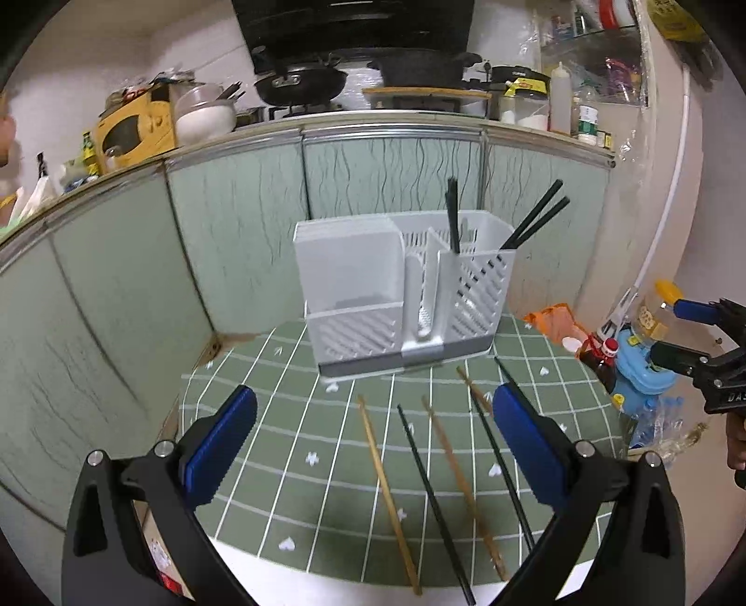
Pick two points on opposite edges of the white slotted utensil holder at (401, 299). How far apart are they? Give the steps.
Physical span ≈ 19.2 cm
Opposite edges: (400, 212), (423, 365)
Span in the image = √((423 − 400)² + (365 − 212)²) = 155 px
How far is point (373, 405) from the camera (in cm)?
32.7
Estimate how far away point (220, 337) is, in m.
1.016
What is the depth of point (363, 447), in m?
0.282
